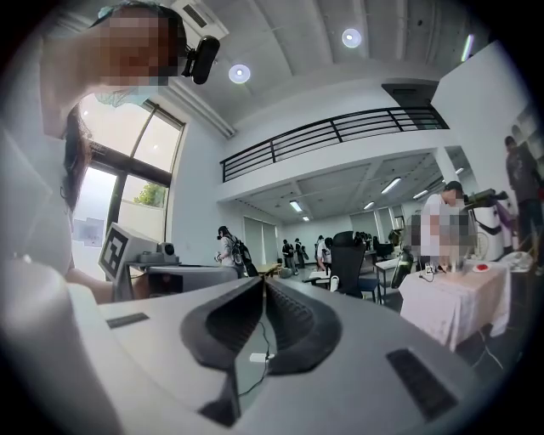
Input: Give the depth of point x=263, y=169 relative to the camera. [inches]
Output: 109.1
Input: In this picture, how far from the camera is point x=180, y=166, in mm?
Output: 2340
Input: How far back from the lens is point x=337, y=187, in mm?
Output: 3411
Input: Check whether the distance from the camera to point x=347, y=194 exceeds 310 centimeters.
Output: yes
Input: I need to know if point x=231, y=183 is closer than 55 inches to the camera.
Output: no
